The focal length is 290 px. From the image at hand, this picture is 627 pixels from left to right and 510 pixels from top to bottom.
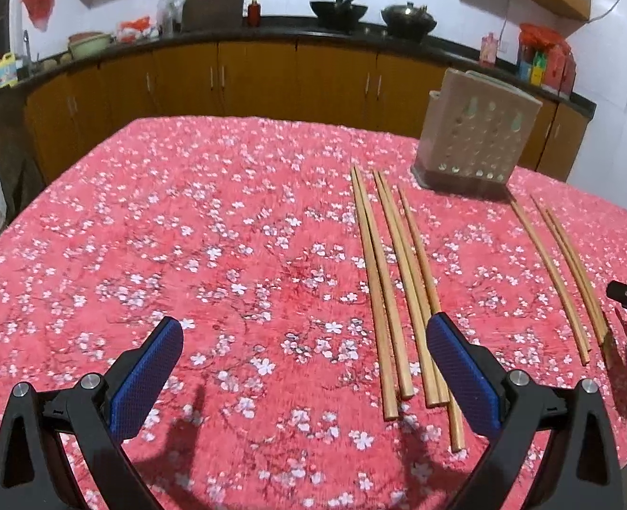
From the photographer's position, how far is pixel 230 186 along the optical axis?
0.285 metres

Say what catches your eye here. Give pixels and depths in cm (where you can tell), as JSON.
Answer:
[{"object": "dark counter", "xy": [259, 26]}, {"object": "red flowered tablecloth", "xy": [210, 218], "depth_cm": 24.5}, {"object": "beige perforated utensil holder", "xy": [477, 139], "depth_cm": 27.4}]

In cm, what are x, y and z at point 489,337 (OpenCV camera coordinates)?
(12.8, 6.2, 18.0)

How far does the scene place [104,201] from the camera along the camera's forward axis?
0.249 m

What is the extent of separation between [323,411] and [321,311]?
0.223 feet

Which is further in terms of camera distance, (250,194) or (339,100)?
(339,100)

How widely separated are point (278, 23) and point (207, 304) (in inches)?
74.80

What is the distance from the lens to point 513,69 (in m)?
1.435

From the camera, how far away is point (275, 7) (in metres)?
1.326

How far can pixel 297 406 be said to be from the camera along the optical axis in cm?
14.2

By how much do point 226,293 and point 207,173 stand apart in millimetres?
172

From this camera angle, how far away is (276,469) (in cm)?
11.6

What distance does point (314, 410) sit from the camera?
0.141 metres

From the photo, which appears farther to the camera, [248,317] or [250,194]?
[250,194]

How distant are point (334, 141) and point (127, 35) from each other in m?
1.968

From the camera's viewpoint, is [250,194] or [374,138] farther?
[374,138]

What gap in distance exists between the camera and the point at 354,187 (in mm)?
303

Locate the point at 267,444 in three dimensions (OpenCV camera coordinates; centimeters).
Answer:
(-2.2, 9.6, 12.5)
